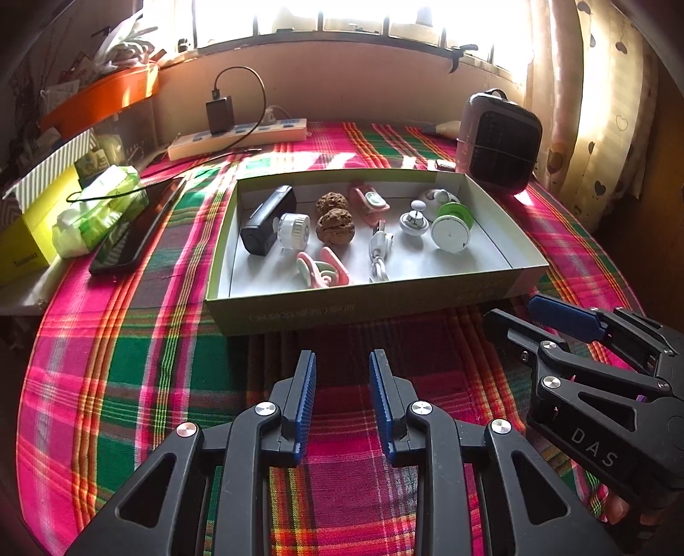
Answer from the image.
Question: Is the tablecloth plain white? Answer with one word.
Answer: No

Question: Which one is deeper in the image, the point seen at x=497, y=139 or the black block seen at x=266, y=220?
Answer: the point seen at x=497, y=139

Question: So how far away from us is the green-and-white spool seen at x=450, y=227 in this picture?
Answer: about 19.3 centimetres

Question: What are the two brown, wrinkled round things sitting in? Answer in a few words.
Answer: A shallow open box

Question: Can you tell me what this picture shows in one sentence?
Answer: Black gripper jaws with blue pads reach toward a shallow box of small items on a table covered with a bright plaid cloth, with a window behind it.

